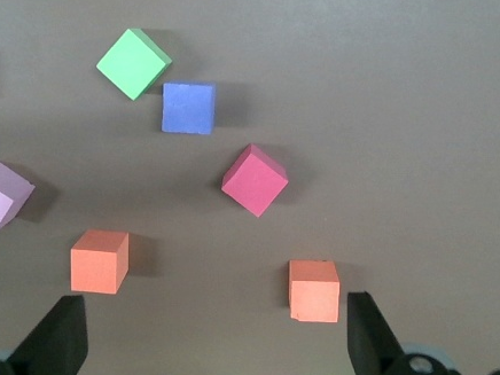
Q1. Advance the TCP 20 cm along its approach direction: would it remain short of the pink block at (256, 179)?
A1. Yes.

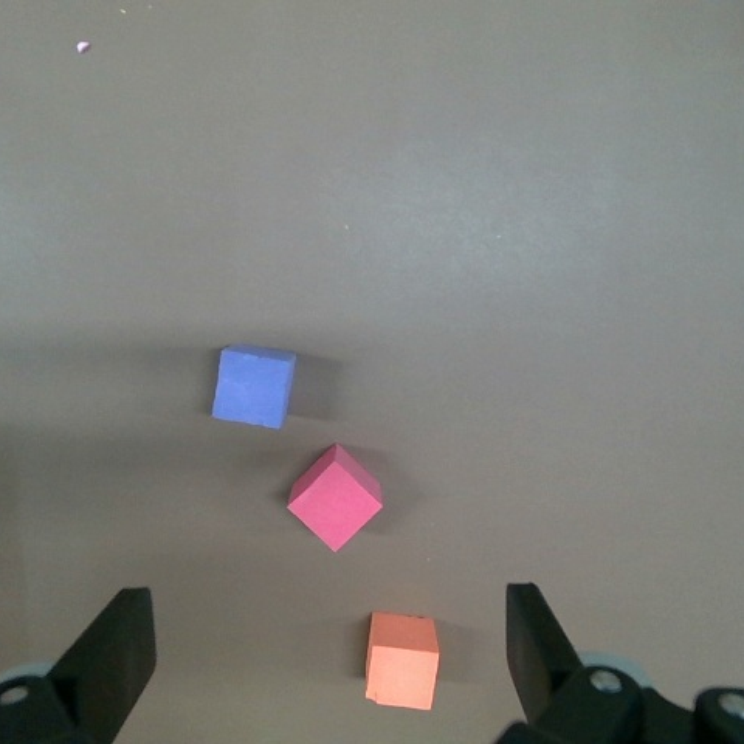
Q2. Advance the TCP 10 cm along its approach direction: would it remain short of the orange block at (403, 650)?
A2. Yes.

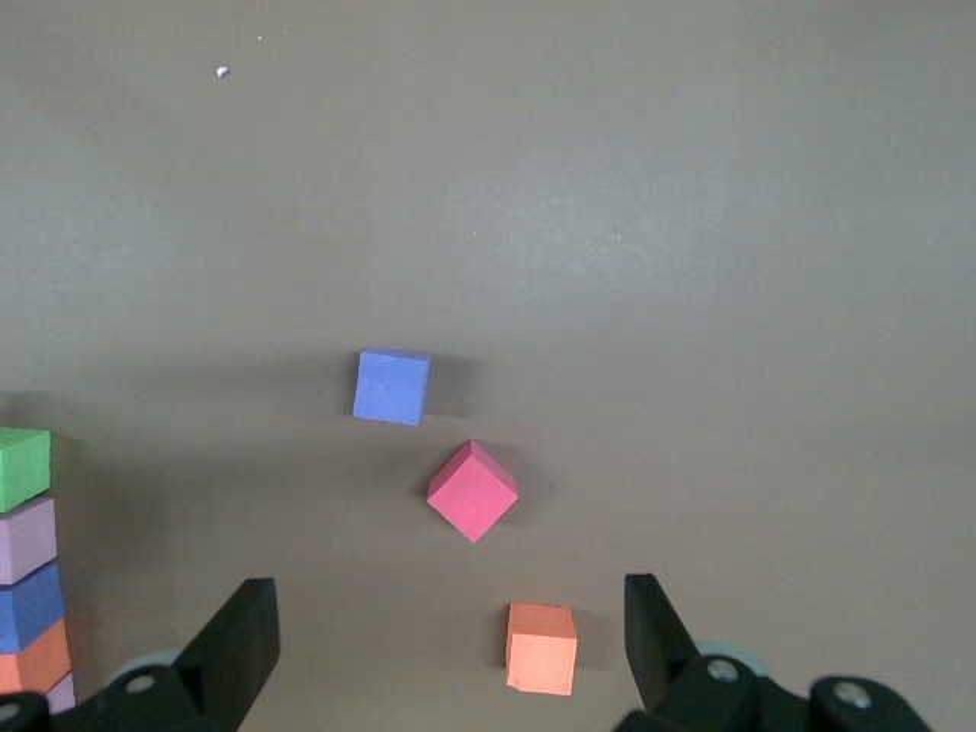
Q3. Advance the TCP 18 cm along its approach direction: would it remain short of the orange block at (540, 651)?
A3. Yes.

